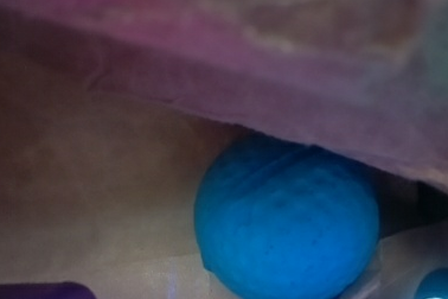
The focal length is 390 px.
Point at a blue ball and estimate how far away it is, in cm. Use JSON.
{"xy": [287, 210], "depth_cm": 7.4}
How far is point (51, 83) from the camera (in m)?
0.084
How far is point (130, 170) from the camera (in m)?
0.102
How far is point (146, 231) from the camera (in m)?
0.105
